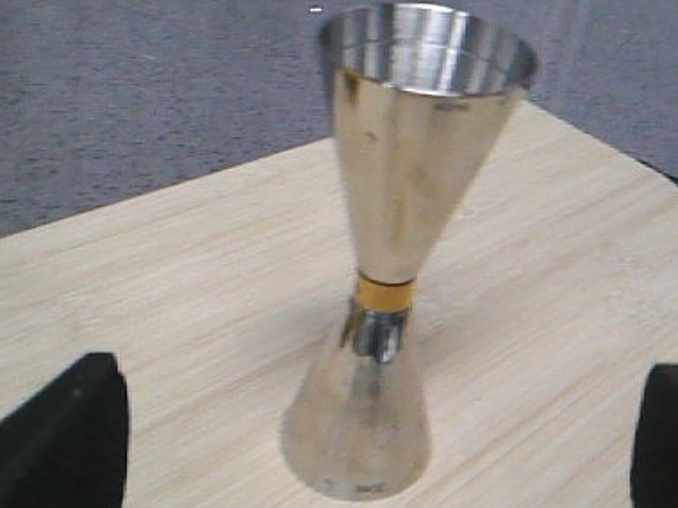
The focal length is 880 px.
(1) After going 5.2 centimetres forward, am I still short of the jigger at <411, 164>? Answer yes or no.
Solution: Yes
